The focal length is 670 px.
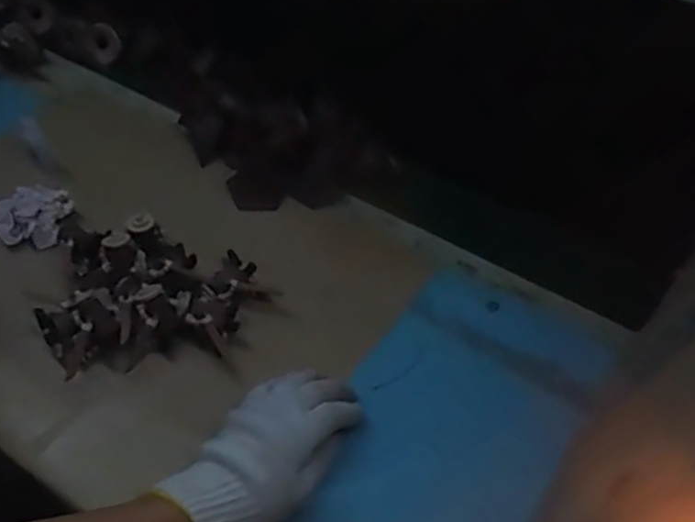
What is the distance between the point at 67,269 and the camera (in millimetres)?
677

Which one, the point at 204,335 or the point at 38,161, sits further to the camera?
the point at 38,161

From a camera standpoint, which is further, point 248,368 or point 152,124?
point 152,124

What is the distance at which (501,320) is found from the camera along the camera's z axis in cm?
66.9

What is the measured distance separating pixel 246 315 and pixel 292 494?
20.2 centimetres

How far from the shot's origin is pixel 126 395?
0.59 m

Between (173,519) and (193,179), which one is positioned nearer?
(173,519)

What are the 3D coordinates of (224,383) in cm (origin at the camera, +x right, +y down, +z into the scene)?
(-11.4, 11.3, 61.4)

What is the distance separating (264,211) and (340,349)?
194mm

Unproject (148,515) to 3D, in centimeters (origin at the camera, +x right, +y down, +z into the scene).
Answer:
(-13.9, 17.7, 45.7)

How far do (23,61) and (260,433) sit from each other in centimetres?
64.2

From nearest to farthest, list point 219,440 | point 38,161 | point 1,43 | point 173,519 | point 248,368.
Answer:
point 173,519 < point 219,440 < point 248,368 < point 38,161 < point 1,43

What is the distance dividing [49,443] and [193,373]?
13.3cm

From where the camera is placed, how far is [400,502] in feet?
1.81

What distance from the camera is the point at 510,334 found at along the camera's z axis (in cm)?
66.5

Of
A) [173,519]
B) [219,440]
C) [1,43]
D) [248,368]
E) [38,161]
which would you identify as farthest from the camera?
[1,43]

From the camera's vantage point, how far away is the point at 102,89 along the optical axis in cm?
88.6

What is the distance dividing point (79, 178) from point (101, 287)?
172mm

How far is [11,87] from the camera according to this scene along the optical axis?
0.88 m

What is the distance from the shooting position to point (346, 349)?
65.5 centimetres

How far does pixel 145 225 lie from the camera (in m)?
0.66

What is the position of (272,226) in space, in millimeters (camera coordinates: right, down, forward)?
(-82, -37, 743)

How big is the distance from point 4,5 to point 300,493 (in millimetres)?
770
